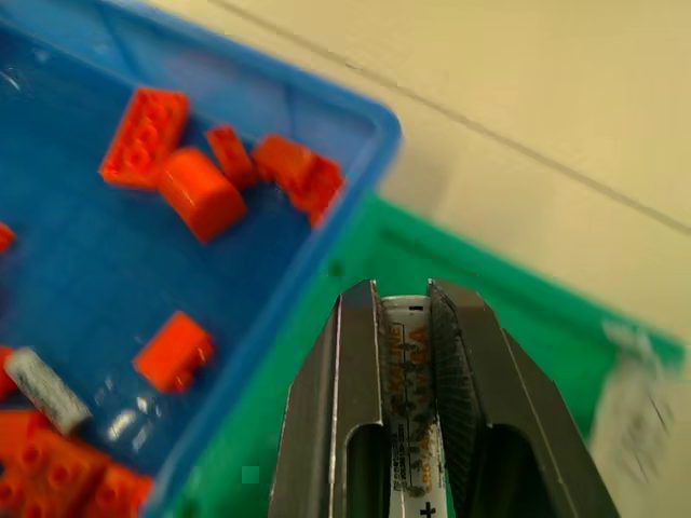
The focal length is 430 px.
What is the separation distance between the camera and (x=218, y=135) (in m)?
0.237

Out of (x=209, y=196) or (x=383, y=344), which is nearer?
(x=383, y=344)

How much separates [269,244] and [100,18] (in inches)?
5.91

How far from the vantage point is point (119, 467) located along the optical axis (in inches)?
7.16

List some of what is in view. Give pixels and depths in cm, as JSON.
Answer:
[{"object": "battery", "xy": [409, 390], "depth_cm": 8.5}]

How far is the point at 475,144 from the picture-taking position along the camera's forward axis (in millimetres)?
267

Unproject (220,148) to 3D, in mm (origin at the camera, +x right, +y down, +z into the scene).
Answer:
(-66, -61, 235)

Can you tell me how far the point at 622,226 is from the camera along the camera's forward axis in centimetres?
24.9

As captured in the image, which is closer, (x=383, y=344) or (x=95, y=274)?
(x=383, y=344)

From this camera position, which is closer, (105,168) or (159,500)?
(159,500)

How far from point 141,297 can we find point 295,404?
18.1cm

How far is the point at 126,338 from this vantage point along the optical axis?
0.691 ft

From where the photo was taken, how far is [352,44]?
0.979ft

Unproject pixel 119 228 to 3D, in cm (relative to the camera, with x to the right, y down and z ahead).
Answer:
(-12.2, -1.7, 23.4)

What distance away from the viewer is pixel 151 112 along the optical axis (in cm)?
24.5

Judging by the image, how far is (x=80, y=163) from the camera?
248 millimetres

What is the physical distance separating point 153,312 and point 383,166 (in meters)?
0.135

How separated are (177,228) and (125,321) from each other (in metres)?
0.055
